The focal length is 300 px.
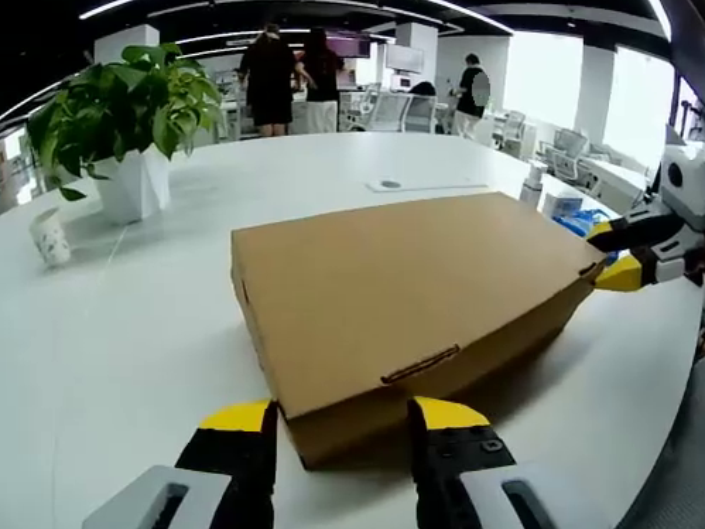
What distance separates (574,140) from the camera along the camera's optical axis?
3.052 metres

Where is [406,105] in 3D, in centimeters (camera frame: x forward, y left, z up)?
(254.2, -51.9, 152.1)

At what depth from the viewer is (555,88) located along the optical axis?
3.627 m

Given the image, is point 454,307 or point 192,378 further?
point 192,378

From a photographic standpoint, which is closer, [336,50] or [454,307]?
[454,307]

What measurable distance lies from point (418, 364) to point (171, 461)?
0.177 m

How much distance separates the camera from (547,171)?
3135 mm

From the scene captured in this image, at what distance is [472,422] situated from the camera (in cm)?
8.5

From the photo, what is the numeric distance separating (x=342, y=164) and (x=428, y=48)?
22.414ft

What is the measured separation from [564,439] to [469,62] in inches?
160.76

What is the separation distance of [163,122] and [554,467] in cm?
54.8

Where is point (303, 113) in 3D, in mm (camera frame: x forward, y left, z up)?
(2634, 476, 1475)

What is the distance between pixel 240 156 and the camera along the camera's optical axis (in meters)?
0.752

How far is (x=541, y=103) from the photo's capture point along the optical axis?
3989 mm

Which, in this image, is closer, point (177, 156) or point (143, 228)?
point (143, 228)

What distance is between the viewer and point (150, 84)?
30.5cm

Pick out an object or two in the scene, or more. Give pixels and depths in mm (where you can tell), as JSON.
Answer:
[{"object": "potted plant", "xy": [123, 118], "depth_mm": 292}, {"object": "paper cup", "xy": [52, 238]}, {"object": "closed brown cardboard shoe box", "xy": [406, 294], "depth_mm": 149}, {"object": "round white table", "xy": [67, 358]}]

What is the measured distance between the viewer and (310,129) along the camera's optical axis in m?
2.703
